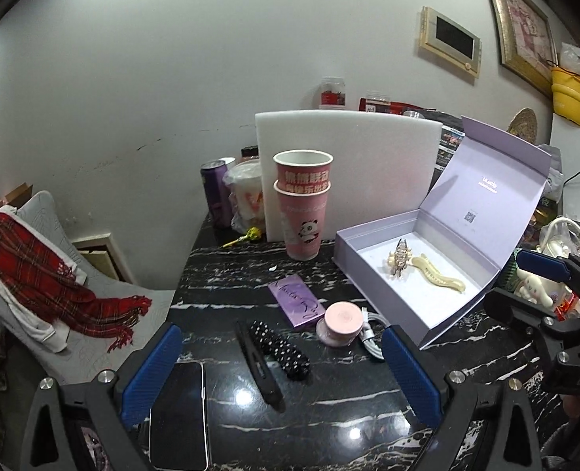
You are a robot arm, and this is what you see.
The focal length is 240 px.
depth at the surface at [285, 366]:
24.6 cm.
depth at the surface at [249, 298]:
35.9 cm.
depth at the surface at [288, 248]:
42.9 cm.
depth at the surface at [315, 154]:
38.5 cm.
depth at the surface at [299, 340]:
29.7 cm.
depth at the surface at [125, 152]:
57.5 cm.
